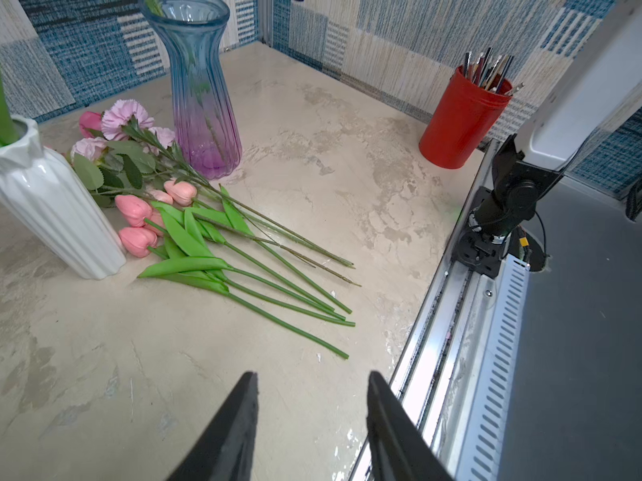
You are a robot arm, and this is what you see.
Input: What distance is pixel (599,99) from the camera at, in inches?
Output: Estimated at 11.4 inches.
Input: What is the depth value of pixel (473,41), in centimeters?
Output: Somewhere near 58.6 centimeters.
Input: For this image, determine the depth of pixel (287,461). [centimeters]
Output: Somewhere near 27.1 centimeters.
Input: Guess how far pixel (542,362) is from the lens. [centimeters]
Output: Roughly 37.1 centimeters from the viewpoint.
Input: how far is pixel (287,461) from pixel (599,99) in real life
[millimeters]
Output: I'd say 476 millimeters.
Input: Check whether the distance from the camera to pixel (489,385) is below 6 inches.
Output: no
